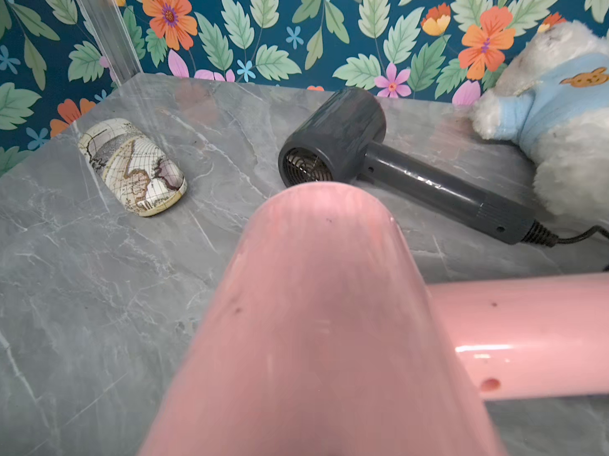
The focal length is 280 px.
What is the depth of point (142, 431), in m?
0.169
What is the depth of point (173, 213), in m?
0.282
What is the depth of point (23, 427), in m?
0.168
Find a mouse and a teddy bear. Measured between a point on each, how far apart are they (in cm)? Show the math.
Mouse: pixel (132, 166), depth ~ 26.8 cm
Teddy bear: pixel (590, 128), depth ~ 26.8 cm
Offset in the image plane ~ 44.2 cm
Depth offset = 26.8 - 26.8 = 0.0 cm
Distance = sqrt(offset in the image plane**2 + depth offset**2) = sqrt(44.2**2 + 0.0**2) = 44.2 cm
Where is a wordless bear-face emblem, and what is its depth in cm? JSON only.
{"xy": [585, 77], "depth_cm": 30.2}
